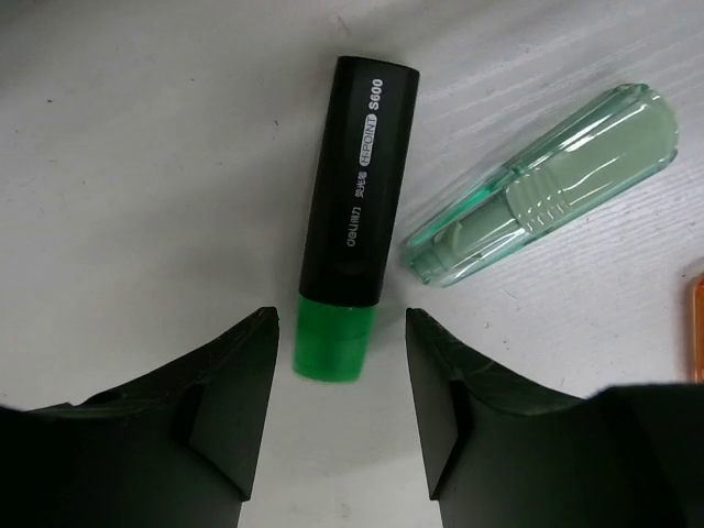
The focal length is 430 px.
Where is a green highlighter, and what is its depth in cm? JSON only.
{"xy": [619, 140], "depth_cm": 11.9}
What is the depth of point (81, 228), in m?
0.149
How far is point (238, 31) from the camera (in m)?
0.123
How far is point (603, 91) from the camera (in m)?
0.125
